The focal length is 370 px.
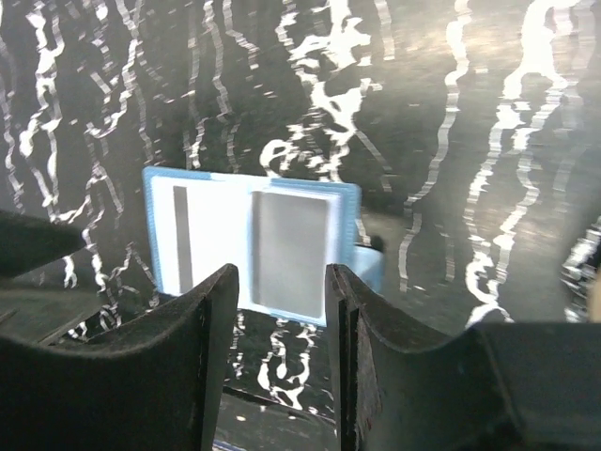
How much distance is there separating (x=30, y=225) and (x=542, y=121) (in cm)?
28.9

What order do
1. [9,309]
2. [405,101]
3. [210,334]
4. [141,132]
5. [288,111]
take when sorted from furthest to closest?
1. [141,132]
2. [288,111]
3. [405,101]
4. [9,309]
5. [210,334]

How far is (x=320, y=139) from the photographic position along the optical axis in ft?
0.74

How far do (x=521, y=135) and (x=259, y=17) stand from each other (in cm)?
16.0

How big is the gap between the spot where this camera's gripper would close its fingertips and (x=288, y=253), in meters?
0.10

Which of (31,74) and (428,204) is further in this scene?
(31,74)

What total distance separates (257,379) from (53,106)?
26.6 centimetres

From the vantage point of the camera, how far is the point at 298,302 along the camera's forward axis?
0.26 meters

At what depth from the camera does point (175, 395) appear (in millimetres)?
74

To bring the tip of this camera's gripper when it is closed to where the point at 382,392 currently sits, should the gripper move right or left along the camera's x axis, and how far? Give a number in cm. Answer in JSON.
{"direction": "right", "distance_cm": 2.3}

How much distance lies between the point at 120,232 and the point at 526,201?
0.943 feet

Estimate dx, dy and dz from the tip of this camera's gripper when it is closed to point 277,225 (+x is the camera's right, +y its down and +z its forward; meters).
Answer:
(-0.007, -0.019, 0.094)

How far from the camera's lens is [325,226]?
23.2 cm

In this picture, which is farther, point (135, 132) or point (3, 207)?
point (3, 207)

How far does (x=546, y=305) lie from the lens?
0.22 meters

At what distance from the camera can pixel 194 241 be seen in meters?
0.27

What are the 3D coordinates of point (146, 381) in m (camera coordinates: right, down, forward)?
(-0.025, 0.025, 0.060)

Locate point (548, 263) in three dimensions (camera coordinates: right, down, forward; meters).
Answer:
(0.143, 0.020, 0.210)

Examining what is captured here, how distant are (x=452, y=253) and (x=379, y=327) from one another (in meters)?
0.16

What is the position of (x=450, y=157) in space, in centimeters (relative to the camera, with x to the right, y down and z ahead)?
(8.4, -4.0, 20.8)

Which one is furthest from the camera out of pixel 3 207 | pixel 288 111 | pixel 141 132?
pixel 3 207

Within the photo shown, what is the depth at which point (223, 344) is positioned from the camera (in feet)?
0.40

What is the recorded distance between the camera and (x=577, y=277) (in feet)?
0.68

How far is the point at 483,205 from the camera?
0.691 feet

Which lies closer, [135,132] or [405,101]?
[405,101]

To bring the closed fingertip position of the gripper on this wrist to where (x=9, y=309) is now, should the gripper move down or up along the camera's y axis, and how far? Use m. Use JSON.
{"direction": "down", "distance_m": 0.018}

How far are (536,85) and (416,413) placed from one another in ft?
0.63
